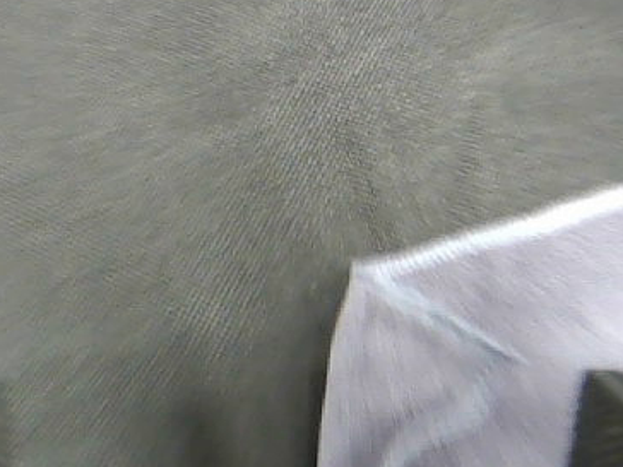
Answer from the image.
Relative to the camera, the point at (351, 165) sits at a depth of 28.5 centimeters.
In this image, the depth of the point at (317, 209) is roughly 27.9 centimeters.
The distance from the camera to the point at (168, 122) is 29.7 centimeters.
From where the picture was taken, the point at (377, 173) is about 28.3 centimeters away.
The range from the camera to the point at (293, 194) is 28.2 centimeters.
